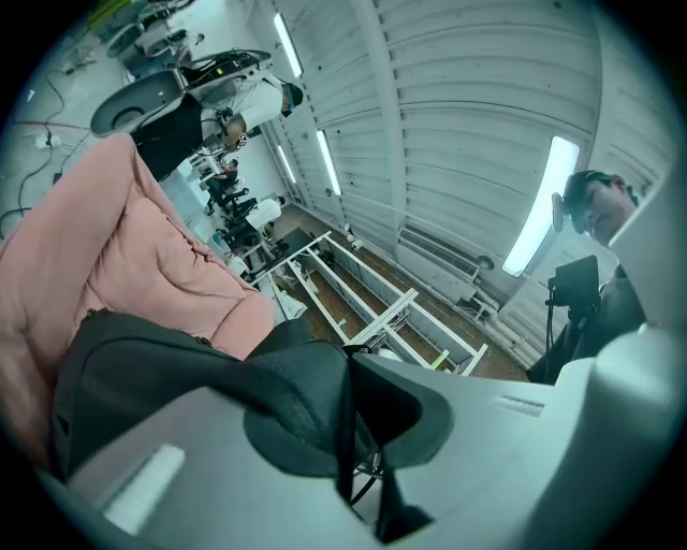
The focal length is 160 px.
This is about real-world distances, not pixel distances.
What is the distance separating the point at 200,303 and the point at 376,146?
2743 millimetres

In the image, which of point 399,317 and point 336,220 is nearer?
point 399,317

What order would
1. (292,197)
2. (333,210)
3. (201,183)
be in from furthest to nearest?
(292,197), (333,210), (201,183)

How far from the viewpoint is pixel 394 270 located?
300.1cm

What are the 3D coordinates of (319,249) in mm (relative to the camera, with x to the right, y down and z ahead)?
(-436, -484, 3062)

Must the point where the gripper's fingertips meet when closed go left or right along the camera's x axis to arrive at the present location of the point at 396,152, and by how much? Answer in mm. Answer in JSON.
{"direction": "right", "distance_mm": 676}

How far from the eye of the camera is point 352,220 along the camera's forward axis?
13.384 feet

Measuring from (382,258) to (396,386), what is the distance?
3288mm

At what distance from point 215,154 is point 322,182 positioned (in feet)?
9.313

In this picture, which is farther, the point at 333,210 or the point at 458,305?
the point at 333,210

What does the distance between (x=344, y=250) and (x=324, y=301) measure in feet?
3.179

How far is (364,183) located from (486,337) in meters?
3.258

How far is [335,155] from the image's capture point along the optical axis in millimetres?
2893

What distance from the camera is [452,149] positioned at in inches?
49.07

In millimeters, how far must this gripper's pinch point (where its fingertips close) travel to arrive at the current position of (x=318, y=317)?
2730

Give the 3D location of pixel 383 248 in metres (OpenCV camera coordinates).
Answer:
(0.917, -0.582, 3.491)

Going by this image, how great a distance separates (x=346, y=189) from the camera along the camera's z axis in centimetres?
341.2

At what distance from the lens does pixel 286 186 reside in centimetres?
547.4

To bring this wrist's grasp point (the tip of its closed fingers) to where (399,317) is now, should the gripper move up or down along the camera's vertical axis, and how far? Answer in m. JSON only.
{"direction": "down", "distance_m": 0.573}

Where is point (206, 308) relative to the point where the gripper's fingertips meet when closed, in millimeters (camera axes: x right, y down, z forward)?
(-354, 33, 230)

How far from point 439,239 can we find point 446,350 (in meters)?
1.572

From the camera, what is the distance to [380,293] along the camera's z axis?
252.6cm

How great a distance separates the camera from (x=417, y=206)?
7.112 feet

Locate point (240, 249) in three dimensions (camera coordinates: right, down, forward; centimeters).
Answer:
(-241.7, -60.6, 350.1)

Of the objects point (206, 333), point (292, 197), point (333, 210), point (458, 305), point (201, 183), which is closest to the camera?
point (206, 333)

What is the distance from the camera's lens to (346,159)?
2.744 m

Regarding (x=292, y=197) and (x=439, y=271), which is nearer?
(x=439, y=271)
